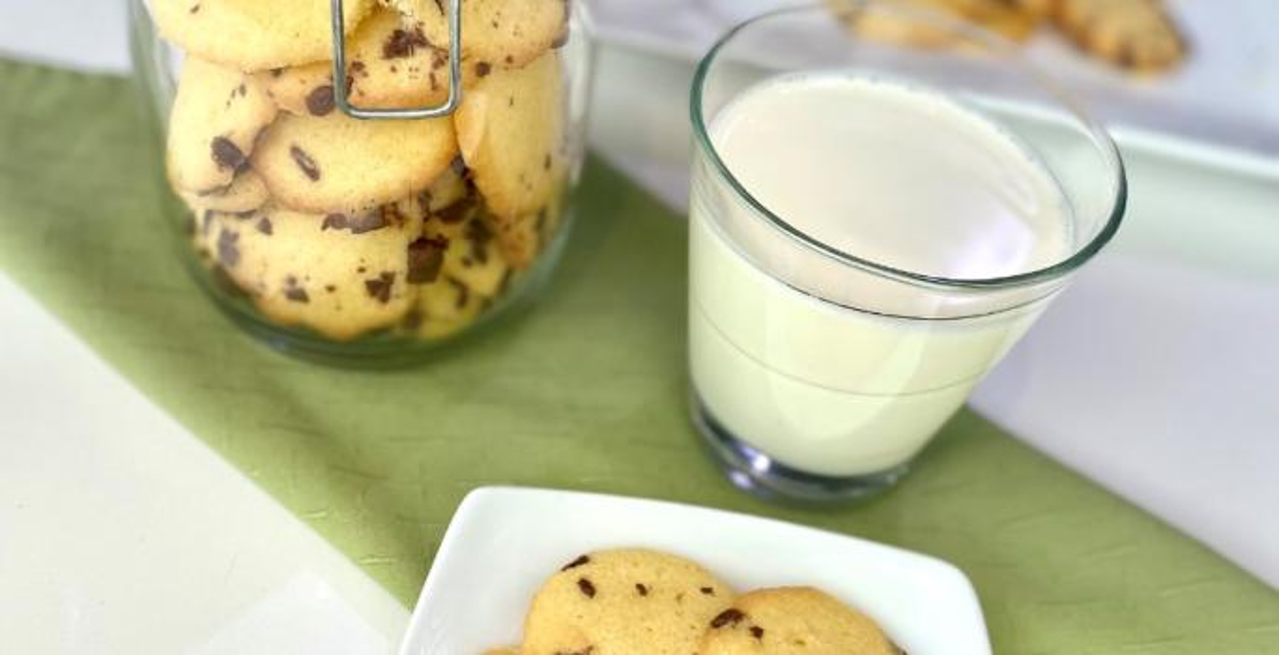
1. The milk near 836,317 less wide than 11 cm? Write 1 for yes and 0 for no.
1
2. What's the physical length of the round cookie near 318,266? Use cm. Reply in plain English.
5.0 cm end to end.
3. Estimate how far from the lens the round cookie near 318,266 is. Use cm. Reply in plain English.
45.9 cm.
